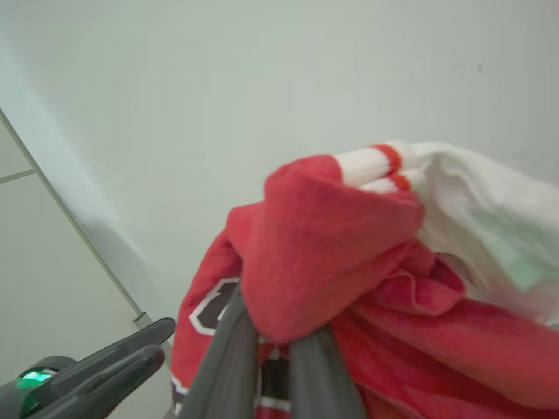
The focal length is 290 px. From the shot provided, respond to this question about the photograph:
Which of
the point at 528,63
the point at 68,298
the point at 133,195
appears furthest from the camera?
the point at 133,195

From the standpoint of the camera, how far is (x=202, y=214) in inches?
32.48

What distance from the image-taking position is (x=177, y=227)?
2.862 ft

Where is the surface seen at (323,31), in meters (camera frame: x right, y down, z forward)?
(0.077, -0.315, 0.523)

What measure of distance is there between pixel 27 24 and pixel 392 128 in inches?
32.52

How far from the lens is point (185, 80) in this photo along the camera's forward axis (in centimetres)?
67.4

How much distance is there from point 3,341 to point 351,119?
0.79 meters

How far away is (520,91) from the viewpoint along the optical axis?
1.433 ft

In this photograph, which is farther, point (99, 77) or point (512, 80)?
point (99, 77)

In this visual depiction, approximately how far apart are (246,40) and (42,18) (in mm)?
470

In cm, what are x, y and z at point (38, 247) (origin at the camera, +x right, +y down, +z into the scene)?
(-54.7, 8.6, 62.5)

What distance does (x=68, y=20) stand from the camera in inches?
24.62

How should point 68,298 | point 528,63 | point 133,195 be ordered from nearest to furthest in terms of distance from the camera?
point 528,63 → point 68,298 → point 133,195

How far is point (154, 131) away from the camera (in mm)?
727

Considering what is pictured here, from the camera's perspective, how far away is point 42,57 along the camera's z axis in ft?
2.21

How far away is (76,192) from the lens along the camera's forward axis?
0.86m

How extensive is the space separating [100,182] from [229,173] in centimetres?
38.9

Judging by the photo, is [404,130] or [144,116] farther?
[144,116]

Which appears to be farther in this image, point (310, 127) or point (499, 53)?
point (310, 127)

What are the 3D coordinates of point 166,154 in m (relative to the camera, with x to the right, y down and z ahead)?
(-0.292, -0.141, 0.745)

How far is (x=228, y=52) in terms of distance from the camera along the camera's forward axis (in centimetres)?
61.0

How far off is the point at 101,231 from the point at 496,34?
1.04 meters

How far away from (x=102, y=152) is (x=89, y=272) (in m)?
0.32
